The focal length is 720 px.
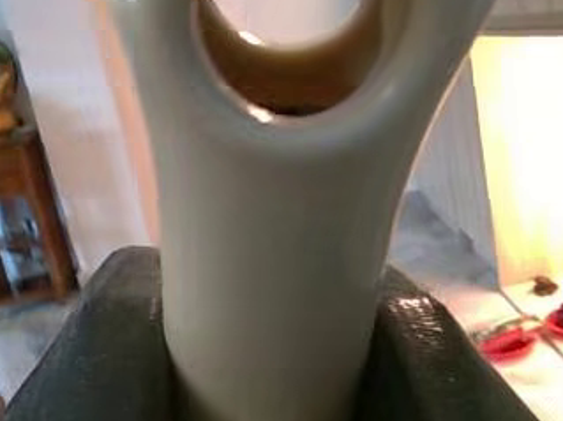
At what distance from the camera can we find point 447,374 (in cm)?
6.9

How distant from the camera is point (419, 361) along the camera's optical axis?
0.069 meters

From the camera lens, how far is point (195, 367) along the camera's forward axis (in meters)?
0.067

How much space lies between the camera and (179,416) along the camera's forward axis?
7.0cm

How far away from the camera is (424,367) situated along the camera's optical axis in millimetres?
69

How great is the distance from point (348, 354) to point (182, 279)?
0.017 meters

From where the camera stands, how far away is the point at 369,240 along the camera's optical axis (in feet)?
0.203

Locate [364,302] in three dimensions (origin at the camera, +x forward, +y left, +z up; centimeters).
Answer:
(6.5, -0.7, -0.8)

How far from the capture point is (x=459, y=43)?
6.7cm

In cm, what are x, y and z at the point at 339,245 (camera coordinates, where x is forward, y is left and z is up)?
(6.0, -0.5, -0.3)

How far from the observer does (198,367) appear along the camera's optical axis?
0.219 feet

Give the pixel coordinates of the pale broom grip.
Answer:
(306,157)
